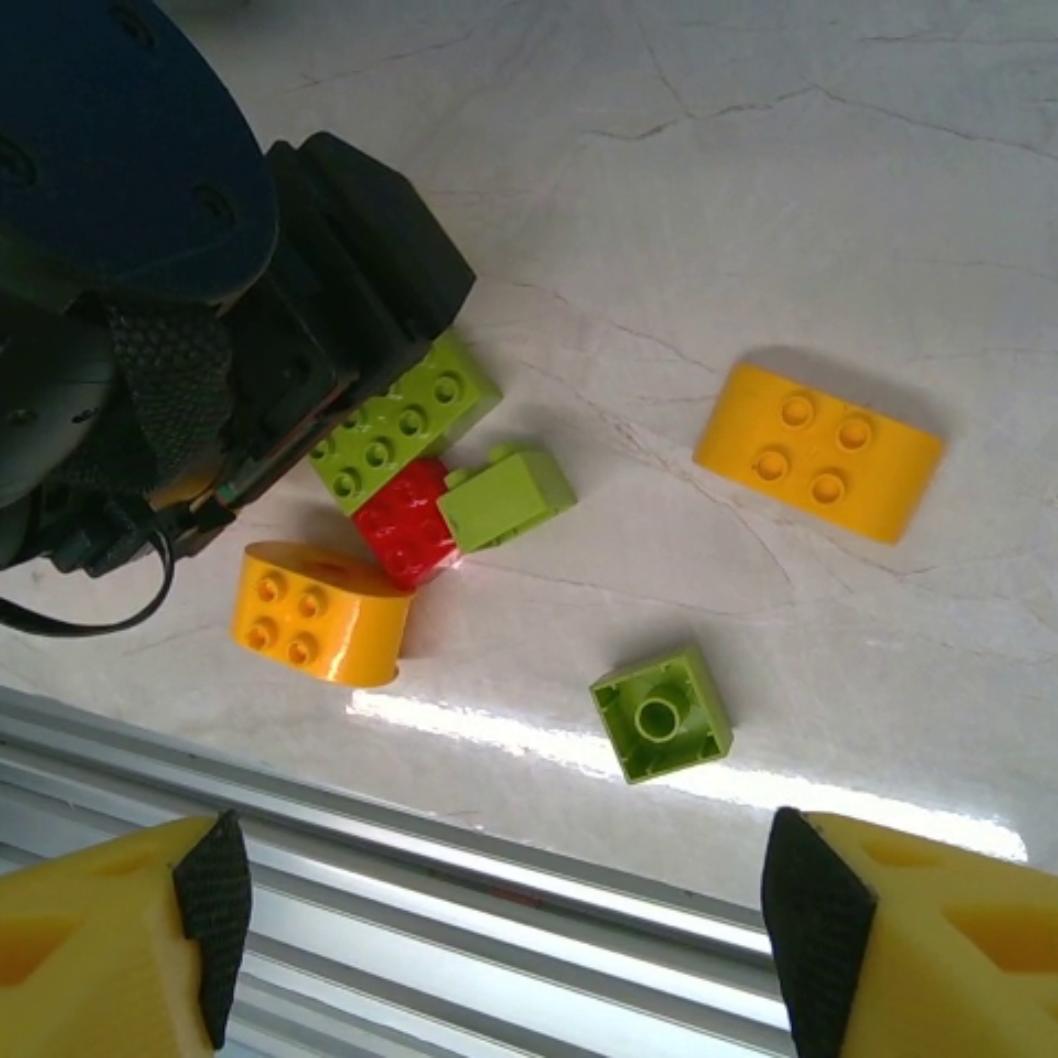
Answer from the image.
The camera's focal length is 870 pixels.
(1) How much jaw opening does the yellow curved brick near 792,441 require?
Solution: 3.1 cm
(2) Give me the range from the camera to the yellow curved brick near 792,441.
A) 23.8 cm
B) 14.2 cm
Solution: A
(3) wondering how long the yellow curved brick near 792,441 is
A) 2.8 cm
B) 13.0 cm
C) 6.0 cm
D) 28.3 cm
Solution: C
